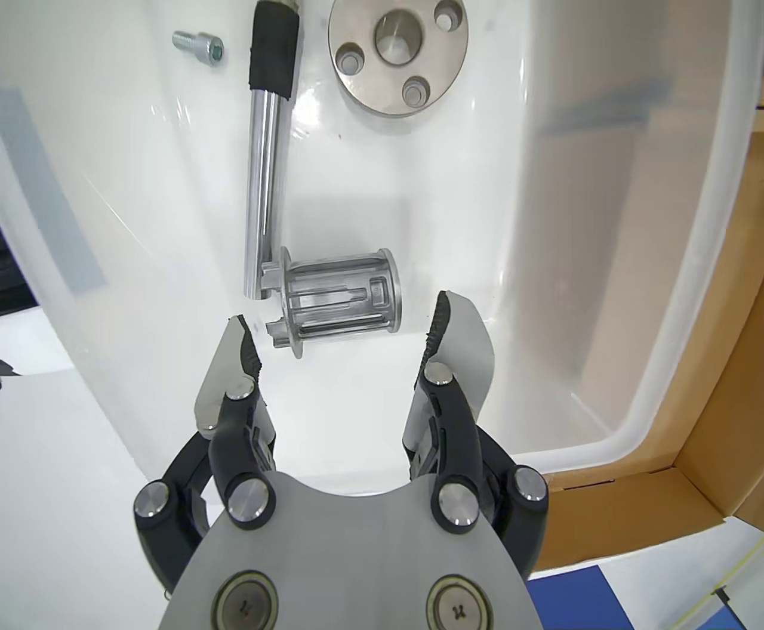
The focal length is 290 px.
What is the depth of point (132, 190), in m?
0.150
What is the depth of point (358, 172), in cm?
15.2
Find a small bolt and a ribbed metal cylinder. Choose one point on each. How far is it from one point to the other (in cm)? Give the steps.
Small bolt: pixel (198, 48), depth ≈ 12.2 cm
Ribbed metal cylinder: pixel (337, 299), depth ≈ 13.8 cm
Difference in the image plane ≈ 13.0 cm
Depth difference = 13.8 - 12.2 = 1.6 cm
Distance = √(difference in the image plane² + depth difference²) = √(13.0² + 1.6²) = 13.1 cm
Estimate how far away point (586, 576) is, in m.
0.556
